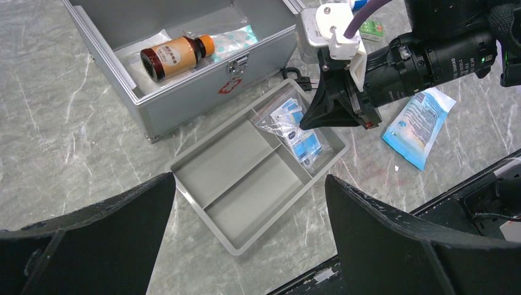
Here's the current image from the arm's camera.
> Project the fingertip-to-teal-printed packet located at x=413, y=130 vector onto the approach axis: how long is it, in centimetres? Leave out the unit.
24.9
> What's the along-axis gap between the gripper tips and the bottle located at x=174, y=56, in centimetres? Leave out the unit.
23.4
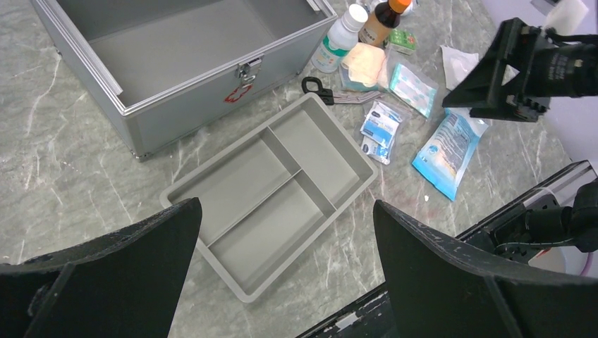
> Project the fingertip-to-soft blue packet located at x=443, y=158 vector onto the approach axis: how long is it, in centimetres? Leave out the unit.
24.8
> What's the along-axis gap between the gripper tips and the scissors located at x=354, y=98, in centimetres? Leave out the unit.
30.2
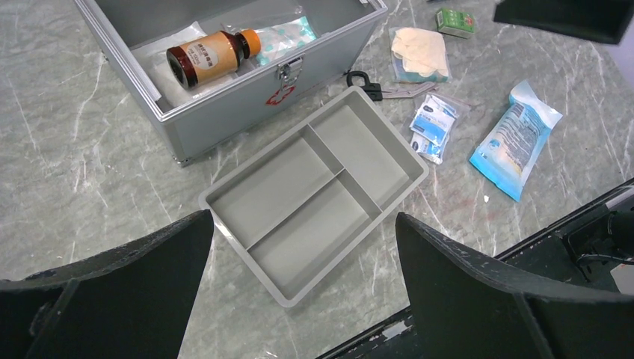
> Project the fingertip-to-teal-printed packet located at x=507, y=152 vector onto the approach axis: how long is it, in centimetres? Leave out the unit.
24.8
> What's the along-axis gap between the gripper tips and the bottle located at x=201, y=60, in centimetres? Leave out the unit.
22.4
